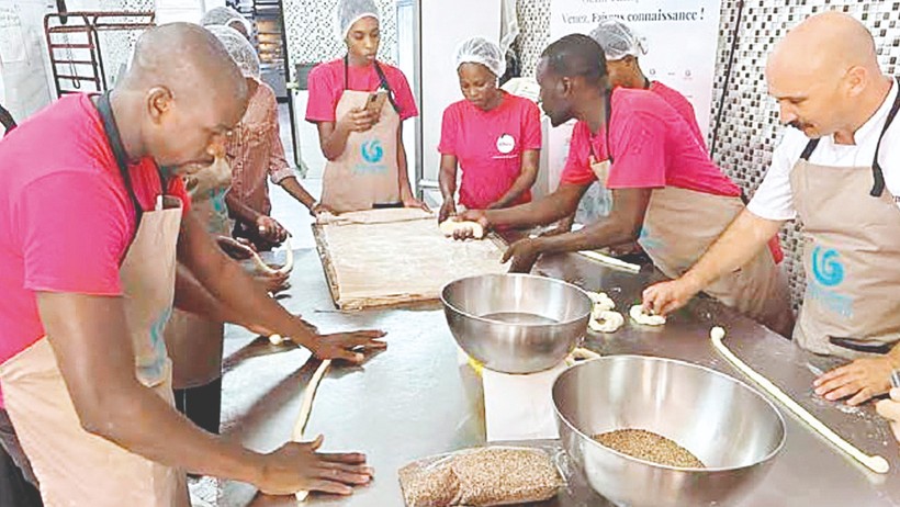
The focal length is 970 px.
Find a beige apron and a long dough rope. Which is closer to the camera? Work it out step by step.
Beige apron: pixel (696, 234), depth: about 266.2 cm
Long dough rope: pixel (797, 409), depth: about 181.1 cm
Compare the depths: 181.1 < 266.2
Closer: long dough rope
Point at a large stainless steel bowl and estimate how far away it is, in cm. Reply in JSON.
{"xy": [516, 319], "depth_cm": 204.4}
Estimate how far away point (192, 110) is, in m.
1.559
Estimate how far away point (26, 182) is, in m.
1.469
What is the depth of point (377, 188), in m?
3.649
